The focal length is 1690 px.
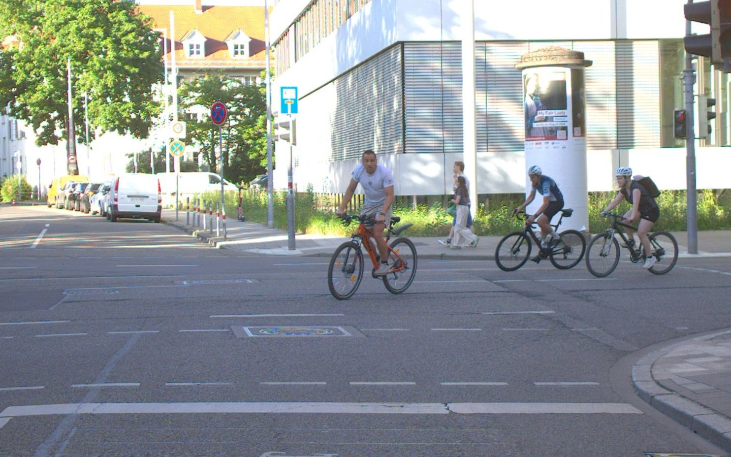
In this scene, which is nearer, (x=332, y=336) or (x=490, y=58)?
(x=332, y=336)

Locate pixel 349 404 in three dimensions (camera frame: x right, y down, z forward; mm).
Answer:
(-114, 1215, 11752)

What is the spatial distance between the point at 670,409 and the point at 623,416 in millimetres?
552

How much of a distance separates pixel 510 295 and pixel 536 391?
8863 millimetres

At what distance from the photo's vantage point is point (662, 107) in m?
47.9

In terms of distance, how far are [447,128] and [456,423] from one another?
3644cm

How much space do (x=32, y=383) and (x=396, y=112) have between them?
38.9m

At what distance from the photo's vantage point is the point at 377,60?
5498 cm

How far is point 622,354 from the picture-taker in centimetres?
1506

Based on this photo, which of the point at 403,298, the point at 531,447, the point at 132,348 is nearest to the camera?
the point at 531,447

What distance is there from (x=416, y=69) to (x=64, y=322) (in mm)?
30193

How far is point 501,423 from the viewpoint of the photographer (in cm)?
1100

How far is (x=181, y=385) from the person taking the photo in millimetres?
12680

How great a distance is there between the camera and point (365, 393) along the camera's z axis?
12.3 metres

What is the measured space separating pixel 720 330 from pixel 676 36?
3171 centimetres

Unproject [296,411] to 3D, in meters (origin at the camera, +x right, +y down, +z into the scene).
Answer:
(-0.47, 1.22, 11.34)

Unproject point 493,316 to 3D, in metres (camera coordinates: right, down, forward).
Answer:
(1.41, 0.96, 18.54)

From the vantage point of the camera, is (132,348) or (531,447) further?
(132,348)

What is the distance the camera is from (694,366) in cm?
1402

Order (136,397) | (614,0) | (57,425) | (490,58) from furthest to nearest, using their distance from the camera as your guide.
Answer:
(614,0)
(490,58)
(136,397)
(57,425)

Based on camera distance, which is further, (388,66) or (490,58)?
(388,66)

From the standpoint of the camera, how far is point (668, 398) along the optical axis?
12.0 meters

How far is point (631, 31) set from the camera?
47.6 meters
